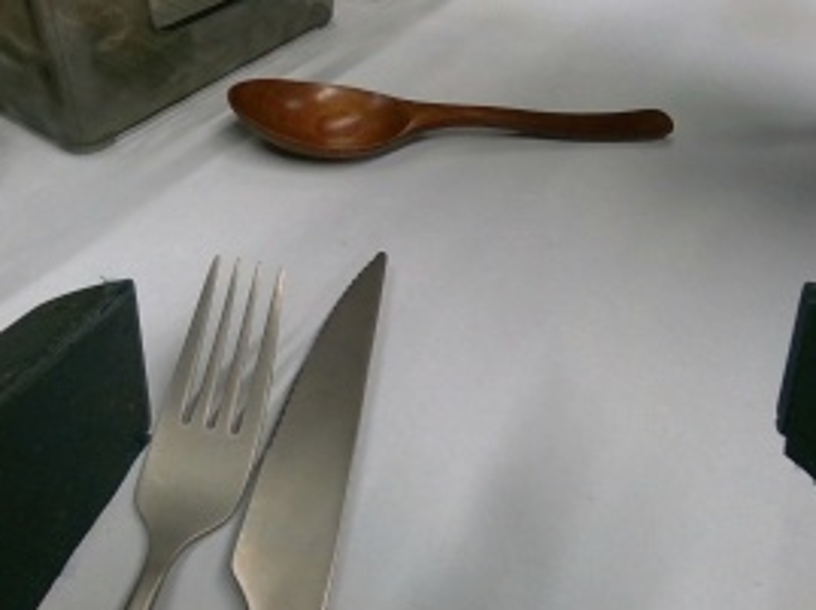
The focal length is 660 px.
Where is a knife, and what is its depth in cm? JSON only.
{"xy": [283, 550], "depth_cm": 13.7}
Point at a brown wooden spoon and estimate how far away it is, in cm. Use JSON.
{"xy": [326, 119], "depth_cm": 23.3}
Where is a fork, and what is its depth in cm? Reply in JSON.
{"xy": [204, 444], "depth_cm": 15.3}
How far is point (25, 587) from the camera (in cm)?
6.4
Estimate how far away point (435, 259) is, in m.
0.210
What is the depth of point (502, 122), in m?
0.256
